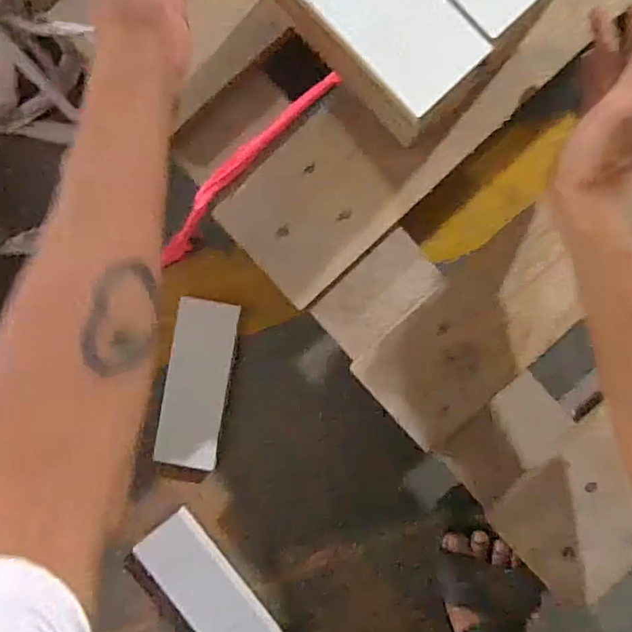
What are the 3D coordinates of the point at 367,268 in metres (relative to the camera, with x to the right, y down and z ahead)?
(0.046, -0.044, 0.472)

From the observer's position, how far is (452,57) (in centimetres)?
31.7

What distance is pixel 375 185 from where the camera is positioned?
0.437 meters

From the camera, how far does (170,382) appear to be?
0.612 metres

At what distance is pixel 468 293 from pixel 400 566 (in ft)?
1.095

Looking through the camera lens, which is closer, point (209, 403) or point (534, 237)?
point (534, 237)

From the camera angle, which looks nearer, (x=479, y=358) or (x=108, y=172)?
(x=108, y=172)

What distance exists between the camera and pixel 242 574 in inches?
25.21

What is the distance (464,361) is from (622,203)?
18.1 cm

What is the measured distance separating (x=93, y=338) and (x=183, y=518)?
15.16 inches

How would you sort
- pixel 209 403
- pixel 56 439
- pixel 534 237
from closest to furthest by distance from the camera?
pixel 56 439 < pixel 534 237 < pixel 209 403

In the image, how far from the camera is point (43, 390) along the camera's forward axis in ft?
0.971

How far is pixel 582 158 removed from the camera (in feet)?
1.044

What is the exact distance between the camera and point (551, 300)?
438 mm

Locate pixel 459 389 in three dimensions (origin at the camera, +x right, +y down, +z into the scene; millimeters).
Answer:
(121, 59, 452)

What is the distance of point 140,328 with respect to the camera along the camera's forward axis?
0.328 metres

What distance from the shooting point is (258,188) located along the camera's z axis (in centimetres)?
44.8

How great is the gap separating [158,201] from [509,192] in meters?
0.366

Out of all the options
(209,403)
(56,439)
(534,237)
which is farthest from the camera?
(209,403)

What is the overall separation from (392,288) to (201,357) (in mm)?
241

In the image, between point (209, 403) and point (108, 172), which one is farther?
point (209, 403)

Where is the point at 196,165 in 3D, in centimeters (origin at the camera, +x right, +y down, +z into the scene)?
(-10.5, -13.6, 47.5)

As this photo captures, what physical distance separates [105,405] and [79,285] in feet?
0.218
